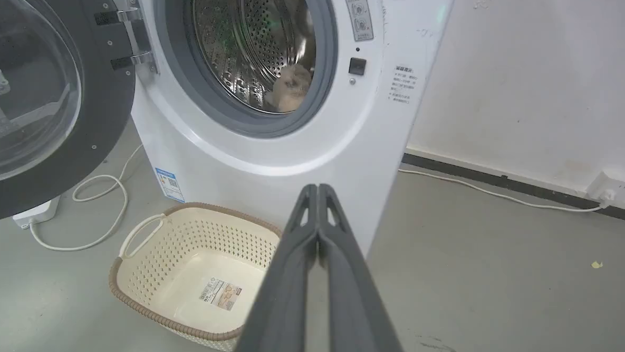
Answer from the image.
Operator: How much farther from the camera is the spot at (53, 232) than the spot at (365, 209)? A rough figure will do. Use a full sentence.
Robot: The spot at (53, 232) is farther from the camera than the spot at (365, 209) by 18 centimeters.
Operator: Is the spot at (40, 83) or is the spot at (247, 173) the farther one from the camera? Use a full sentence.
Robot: Given the spot at (40, 83) and the spot at (247, 173), the farther one from the lens is the spot at (247, 173).
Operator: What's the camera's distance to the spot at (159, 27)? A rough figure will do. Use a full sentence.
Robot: The distance from the camera to the spot at (159, 27) is 45 centimeters.
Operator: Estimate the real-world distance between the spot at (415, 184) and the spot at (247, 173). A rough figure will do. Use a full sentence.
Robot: A straight line from the spot at (415, 184) to the spot at (247, 173) would be 62 centimeters long.
